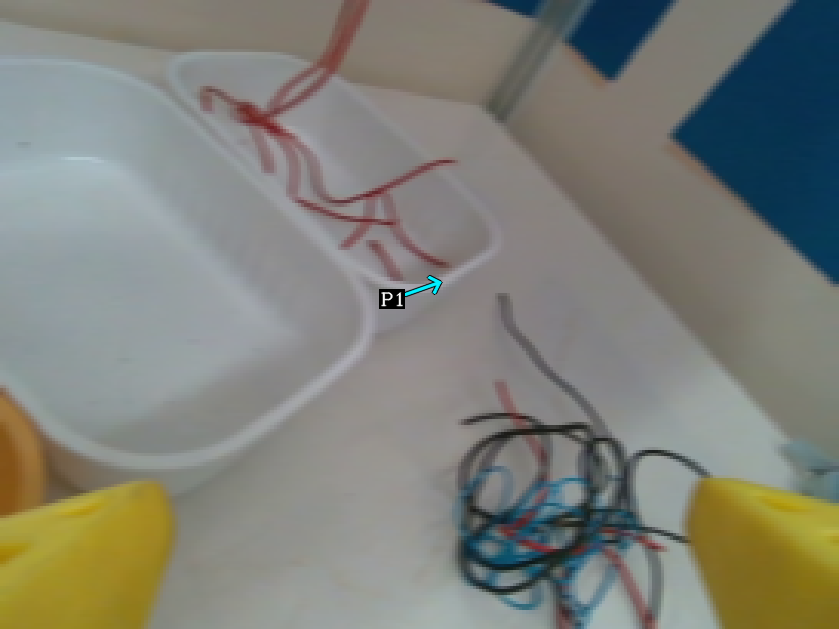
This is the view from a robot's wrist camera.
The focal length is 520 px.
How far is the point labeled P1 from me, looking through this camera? 32 cm.
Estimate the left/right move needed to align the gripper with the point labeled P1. Right: 1 cm.
